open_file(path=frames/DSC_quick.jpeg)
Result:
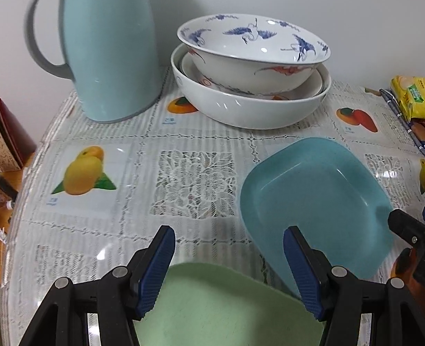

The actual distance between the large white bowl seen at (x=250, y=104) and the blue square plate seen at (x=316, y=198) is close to 0.11 m.
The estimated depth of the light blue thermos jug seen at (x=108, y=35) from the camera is 0.17 m.
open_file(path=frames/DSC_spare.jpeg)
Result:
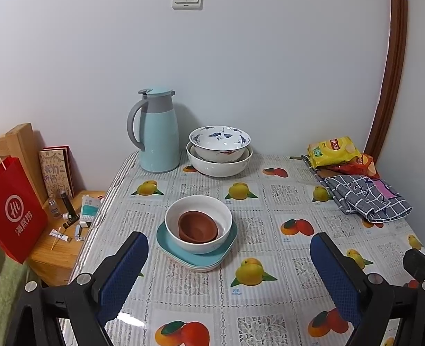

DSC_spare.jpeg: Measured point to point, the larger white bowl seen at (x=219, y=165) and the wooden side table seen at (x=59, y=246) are 0.58 m apart.
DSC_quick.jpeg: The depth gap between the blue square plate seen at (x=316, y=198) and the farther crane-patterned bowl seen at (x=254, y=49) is 0.09 m.
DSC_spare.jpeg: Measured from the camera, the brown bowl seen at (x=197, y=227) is 0.38 m away.
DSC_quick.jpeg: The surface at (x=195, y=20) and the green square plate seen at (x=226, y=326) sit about 0.33 m from each other.
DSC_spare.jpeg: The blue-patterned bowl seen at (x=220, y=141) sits 0.69 m from the camera.
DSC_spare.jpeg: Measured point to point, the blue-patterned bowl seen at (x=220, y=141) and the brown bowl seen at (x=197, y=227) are 0.37 m apart.
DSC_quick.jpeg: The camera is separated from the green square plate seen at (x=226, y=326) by 0.12 m.
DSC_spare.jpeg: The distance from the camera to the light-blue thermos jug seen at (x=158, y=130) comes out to 0.56 m.
